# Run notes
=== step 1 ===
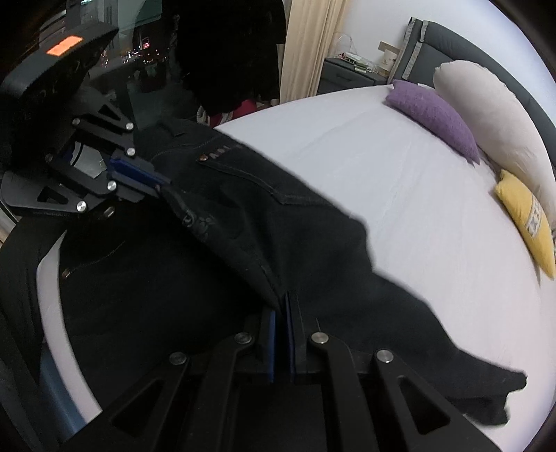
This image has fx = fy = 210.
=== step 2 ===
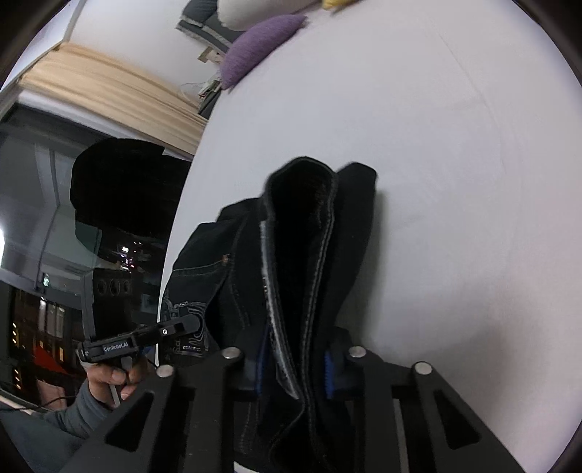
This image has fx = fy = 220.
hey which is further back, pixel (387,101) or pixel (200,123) pixel (200,123)
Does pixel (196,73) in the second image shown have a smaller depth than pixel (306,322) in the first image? Nope
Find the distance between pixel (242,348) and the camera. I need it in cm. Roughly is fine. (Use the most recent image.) 9
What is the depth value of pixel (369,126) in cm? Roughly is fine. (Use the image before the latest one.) 40
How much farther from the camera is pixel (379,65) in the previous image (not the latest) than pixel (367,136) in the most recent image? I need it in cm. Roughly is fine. 93
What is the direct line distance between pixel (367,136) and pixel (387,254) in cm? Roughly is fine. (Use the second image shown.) 12
